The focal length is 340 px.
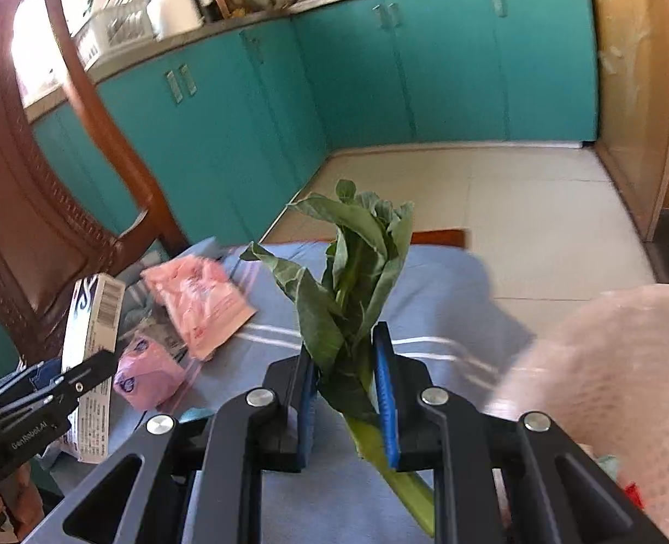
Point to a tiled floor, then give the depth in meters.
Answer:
(518, 199), 0.996 meters

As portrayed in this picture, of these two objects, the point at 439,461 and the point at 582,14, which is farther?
the point at 582,14

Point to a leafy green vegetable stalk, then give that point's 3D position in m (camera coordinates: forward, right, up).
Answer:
[348,287], at (0.109, 0.005, -0.005)

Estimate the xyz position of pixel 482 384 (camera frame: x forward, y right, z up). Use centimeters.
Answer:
(23.0, 11.2, -8.8)

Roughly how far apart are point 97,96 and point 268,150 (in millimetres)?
863

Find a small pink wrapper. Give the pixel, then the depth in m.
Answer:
(148, 374), 0.256 m

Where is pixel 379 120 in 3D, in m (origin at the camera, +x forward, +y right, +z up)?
(1.380, 0.198, 0.671)

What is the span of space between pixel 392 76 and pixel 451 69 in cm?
25.3

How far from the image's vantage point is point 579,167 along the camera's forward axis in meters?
1.016

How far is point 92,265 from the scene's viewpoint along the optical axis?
1.104 feet

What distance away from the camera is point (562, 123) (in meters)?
1.059

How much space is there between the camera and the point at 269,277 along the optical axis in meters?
0.362

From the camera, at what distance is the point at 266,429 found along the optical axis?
0.073 m

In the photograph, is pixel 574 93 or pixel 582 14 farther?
pixel 574 93

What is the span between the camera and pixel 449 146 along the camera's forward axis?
135.6 centimetres

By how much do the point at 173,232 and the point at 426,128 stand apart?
1.221 meters

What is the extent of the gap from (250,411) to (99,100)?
478 millimetres

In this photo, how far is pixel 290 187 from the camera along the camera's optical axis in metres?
1.313

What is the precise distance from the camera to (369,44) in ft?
3.724

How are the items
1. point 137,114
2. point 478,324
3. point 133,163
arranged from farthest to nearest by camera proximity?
point 137,114 → point 133,163 → point 478,324
